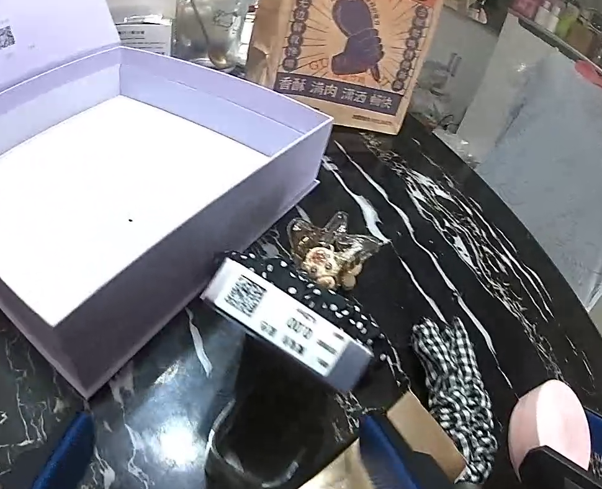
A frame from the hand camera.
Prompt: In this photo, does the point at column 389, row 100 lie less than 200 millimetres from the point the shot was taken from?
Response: no

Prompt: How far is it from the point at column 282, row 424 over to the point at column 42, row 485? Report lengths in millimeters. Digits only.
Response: 120

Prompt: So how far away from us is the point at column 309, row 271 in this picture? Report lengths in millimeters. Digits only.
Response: 195

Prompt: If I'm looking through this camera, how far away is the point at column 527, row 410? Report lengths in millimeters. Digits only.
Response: 128

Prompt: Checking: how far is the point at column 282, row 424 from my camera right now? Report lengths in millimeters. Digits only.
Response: 160

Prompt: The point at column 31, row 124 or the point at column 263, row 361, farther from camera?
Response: point at column 31, row 124

